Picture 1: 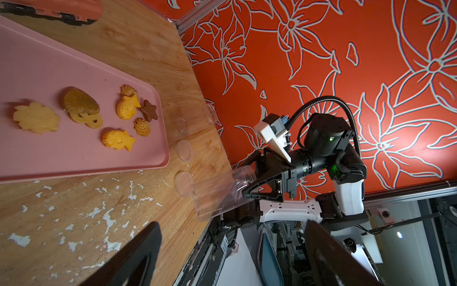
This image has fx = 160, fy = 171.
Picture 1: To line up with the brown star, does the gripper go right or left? Left.
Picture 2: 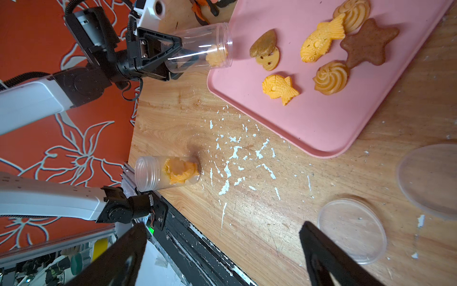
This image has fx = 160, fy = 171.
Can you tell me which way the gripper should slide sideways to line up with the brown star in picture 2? Right.
